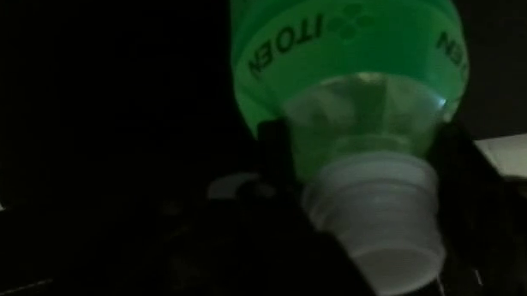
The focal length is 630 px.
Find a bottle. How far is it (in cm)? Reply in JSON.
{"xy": [346, 29], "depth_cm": 15.7}
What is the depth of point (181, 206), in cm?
11.8
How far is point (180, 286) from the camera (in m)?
0.116
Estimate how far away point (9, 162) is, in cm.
50.7
